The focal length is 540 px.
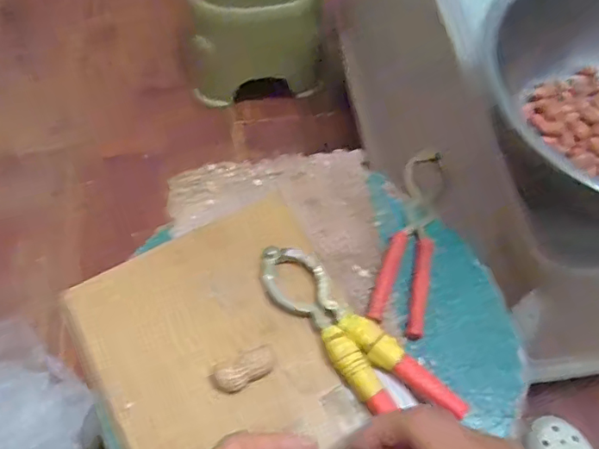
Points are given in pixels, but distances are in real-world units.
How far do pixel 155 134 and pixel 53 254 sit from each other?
0.32 m

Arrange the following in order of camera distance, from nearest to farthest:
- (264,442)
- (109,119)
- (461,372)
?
(264,442), (461,372), (109,119)

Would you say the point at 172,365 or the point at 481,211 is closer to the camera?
the point at 172,365

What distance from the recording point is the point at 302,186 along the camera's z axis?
0.42 metres

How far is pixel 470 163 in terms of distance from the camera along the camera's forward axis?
813 millimetres

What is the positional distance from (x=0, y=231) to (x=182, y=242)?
67.2cm

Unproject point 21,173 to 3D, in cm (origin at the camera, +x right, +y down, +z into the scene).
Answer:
(-49.3, -8.7, 96.9)

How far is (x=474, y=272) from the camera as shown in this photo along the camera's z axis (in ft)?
1.25

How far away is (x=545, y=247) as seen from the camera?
2.431ft

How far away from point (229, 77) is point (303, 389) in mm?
781

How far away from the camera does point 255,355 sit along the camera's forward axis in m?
0.32

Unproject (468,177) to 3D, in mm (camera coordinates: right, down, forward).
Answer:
(254, -67, 818)

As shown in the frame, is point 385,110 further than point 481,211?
Yes

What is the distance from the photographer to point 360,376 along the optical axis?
0.32 meters

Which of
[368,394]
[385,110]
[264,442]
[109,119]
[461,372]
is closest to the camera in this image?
[264,442]

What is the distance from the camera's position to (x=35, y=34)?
113.7cm

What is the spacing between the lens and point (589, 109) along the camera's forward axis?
43.3cm

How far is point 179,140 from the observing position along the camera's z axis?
1.06 metres

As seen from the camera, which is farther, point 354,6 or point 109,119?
point 109,119

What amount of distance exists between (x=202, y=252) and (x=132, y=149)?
0.73 metres

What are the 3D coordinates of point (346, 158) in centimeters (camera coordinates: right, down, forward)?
(3.7, -5.1, 43.3)

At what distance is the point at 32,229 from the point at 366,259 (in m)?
0.72

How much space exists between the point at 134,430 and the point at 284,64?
80.8 centimetres
